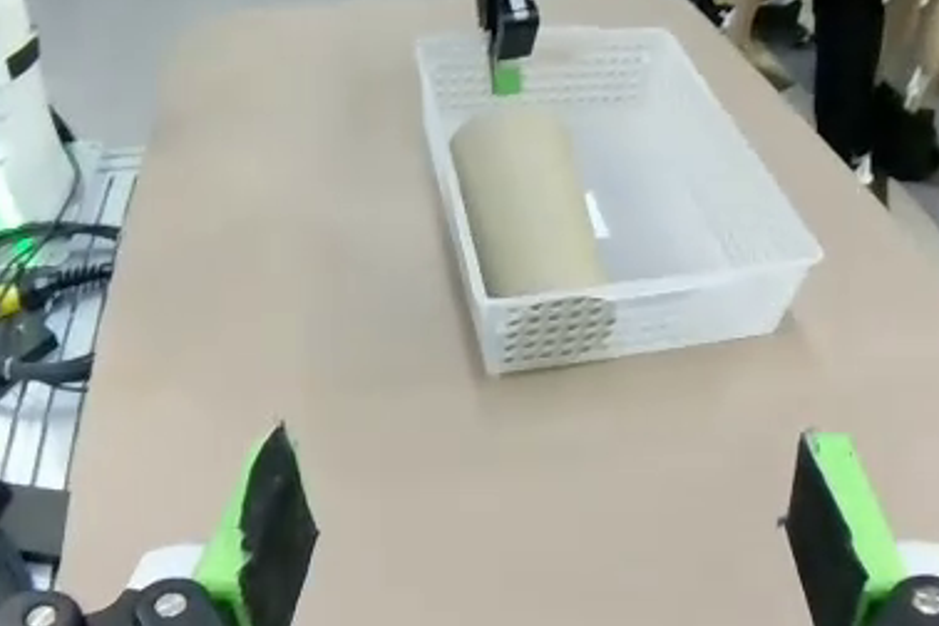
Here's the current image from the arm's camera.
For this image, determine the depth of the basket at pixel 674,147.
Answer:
Around 28.9 inches.
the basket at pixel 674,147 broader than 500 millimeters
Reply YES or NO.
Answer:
NO.
